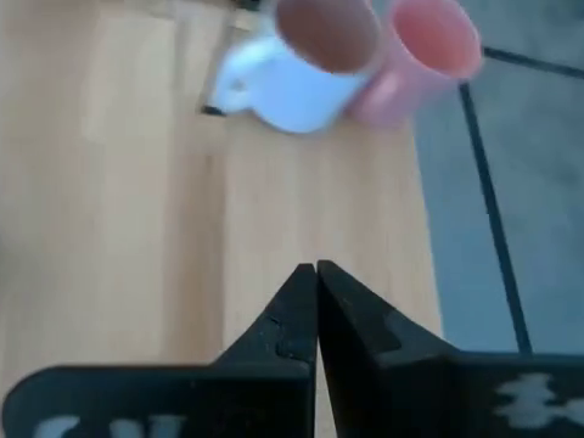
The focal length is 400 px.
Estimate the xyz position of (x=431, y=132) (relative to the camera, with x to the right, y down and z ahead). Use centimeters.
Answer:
(67.2, -42.1, 195.0)

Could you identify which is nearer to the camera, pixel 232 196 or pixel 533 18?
pixel 232 196

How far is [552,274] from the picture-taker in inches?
76.41

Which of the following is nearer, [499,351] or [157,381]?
[157,381]

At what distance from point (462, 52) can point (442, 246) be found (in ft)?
4.949

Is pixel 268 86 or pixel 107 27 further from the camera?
pixel 107 27

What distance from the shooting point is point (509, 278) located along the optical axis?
1.839 meters

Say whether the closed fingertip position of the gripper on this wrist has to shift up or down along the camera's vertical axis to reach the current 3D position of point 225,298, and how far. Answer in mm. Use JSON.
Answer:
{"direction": "down", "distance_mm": 41}

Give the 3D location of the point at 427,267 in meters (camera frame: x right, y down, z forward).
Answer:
(0.125, 0.044, 0.372)

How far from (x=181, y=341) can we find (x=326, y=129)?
0.260 metres

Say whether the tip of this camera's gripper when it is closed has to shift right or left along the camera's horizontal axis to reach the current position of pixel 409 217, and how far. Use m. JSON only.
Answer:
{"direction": "right", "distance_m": 0.105}

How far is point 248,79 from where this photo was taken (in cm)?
28.8

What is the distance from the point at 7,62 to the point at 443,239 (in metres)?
1.680

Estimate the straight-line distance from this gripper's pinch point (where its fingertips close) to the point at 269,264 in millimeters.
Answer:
206

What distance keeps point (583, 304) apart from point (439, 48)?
2.111m

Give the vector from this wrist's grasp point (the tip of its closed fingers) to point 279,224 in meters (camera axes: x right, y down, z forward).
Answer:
(-0.016, -0.014, 0.217)

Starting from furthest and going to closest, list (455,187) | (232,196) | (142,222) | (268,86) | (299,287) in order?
(455,187)
(142,222)
(232,196)
(268,86)
(299,287)

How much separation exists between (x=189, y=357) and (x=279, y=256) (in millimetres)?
173

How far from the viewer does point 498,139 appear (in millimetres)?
2113

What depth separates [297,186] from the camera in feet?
1.124

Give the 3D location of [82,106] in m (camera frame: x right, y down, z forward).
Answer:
(-0.240, -0.129, 0.440)

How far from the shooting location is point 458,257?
1760 millimetres

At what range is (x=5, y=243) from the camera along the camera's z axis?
37.3cm

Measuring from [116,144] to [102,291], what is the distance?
0.166 meters

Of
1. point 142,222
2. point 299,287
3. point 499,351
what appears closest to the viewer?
point 299,287

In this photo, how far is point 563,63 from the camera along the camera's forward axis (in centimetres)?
256.5

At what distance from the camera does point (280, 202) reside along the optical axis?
1.091ft
